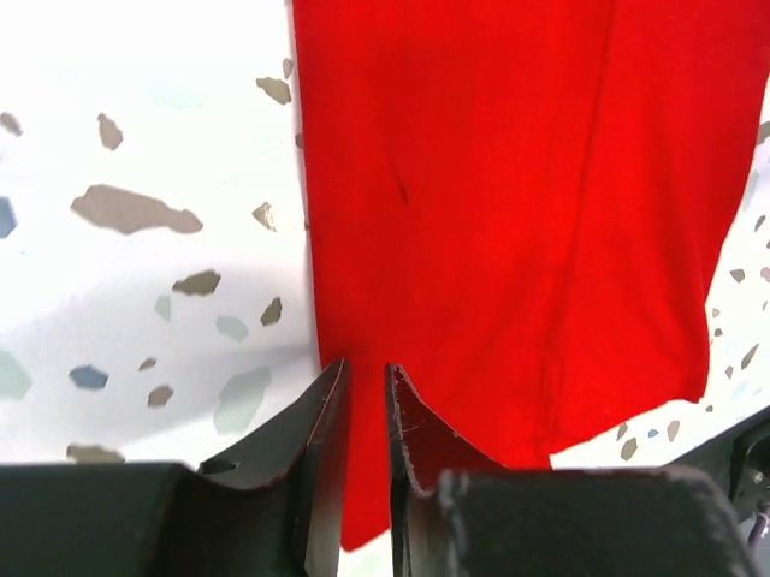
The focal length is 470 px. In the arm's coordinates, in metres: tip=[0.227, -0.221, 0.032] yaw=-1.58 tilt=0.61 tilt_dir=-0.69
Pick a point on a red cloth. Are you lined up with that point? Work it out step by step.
Red cloth: at (527, 167)
Where the gripper would land, going straight down: (345, 340)
Gap right in the picture ≈ 0.070 m
Gap up in the picture ≈ 0.058 m
Picture right, in the arm's axes = (cos(yaw), sin(yaw)) = (cos(-1.58), sin(-1.58)) = (-0.009, -1.000)
Picture up, in the arm's axes = (-sin(yaw), cos(yaw)) = (1.000, -0.009)
Move = gap right × picture right + gap up × picture up = 0.070 × (-0.009, -1.000) + 0.058 × (1.000, -0.009) = (0.057, -0.071) m
Goal = tip + move = (0.227, -0.221) + (0.057, -0.071) = (0.284, -0.292) m
Length of the move = √(0.057² + (-0.071)²) = 0.091 m
Lined up (within 0.02 m)? 0.091 ≥ 0.02, so no
